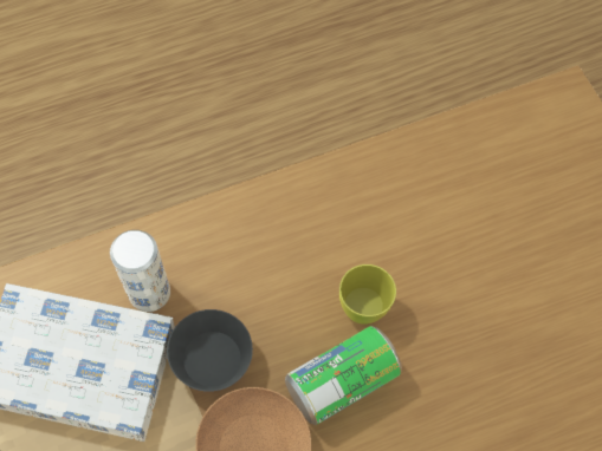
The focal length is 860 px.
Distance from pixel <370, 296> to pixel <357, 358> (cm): 11.5
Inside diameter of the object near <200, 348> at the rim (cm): 9.8
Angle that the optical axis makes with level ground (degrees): 64
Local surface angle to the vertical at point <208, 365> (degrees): 90
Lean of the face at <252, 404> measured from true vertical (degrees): 47
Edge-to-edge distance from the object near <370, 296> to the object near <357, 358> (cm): 0.7
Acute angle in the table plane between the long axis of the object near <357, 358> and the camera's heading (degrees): 55
